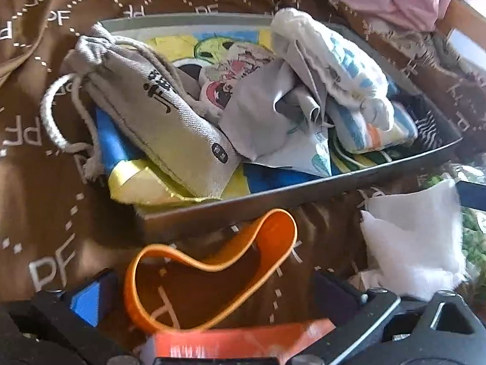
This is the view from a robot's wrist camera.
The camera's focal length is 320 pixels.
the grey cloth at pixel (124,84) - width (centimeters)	4.2
